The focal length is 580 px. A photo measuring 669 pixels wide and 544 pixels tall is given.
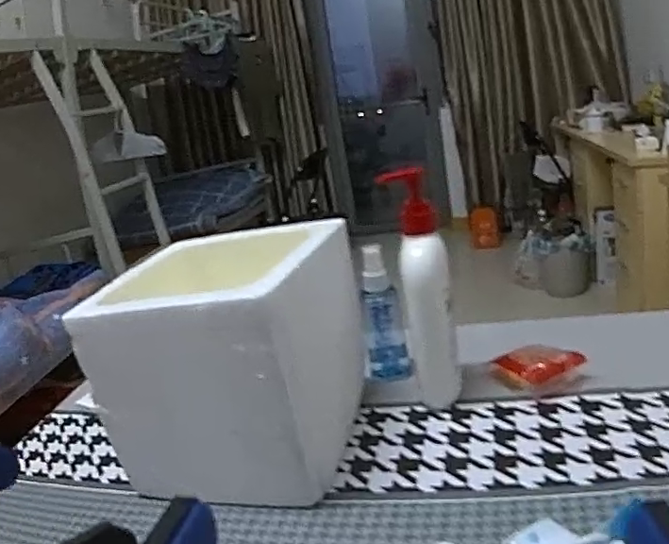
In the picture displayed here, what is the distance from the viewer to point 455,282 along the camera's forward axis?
297.2 centimetres

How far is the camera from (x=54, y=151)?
314.3 cm

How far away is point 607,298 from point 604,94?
1.626 m

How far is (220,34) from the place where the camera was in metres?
3.009

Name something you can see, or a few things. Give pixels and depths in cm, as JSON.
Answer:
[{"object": "foam box", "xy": [229, 366], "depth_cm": 35.4}, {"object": "cloth", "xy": [653, 450], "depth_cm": 35.3}]

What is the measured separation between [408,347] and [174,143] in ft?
13.088

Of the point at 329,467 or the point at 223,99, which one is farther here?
the point at 223,99

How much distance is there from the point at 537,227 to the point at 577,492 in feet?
8.196

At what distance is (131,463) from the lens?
0.415 m

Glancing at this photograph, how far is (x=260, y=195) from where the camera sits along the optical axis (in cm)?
379.8

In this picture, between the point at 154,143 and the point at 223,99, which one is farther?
the point at 223,99

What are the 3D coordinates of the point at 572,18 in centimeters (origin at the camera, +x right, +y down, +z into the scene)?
(149.0, -173.2, 334.4)

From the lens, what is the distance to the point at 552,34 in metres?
3.410

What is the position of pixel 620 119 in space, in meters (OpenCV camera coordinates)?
(1.431, -0.829, 2.652)

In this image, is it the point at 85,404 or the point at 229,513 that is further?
the point at 85,404

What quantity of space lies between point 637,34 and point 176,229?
295.6cm

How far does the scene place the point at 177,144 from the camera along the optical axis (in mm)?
4171

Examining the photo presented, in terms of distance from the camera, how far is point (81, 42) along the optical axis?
2.029 meters
